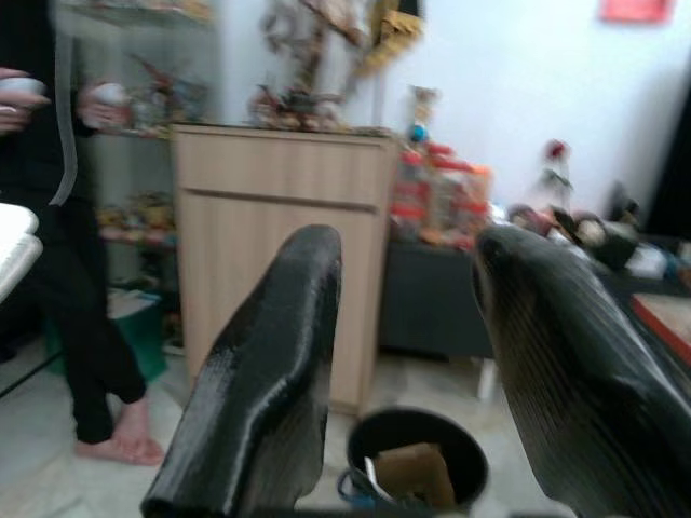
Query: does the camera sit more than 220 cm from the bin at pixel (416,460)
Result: no
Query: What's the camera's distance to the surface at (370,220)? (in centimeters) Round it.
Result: Roughly 113 cm.
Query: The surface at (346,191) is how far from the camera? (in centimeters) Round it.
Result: Somewhere near 112 cm.
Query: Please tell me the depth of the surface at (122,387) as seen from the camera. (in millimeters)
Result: Around 1128 mm.
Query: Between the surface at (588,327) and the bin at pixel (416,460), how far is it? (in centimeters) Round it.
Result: I'd say 97 cm.
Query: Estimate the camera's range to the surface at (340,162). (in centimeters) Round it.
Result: Roughly 110 cm.
